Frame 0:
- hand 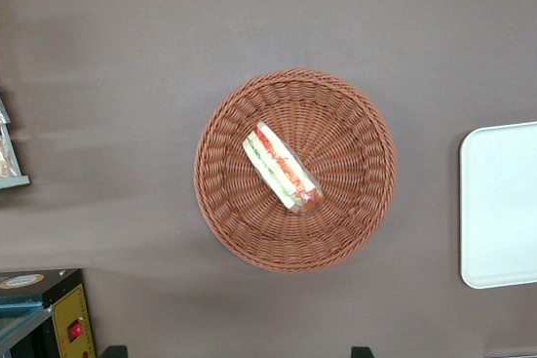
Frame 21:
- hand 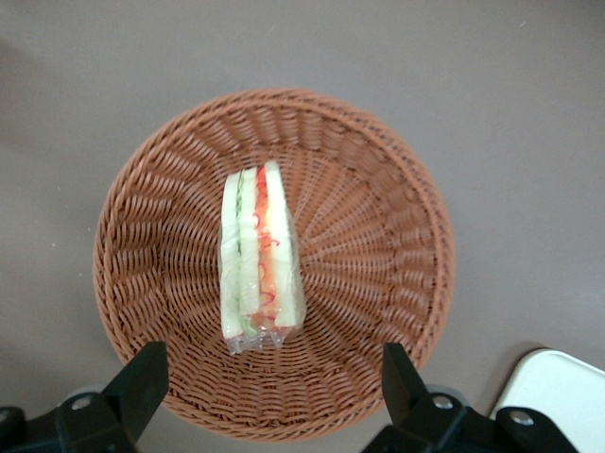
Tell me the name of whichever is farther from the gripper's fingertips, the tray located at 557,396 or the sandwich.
the tray
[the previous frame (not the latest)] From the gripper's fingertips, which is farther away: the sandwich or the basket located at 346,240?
the basket
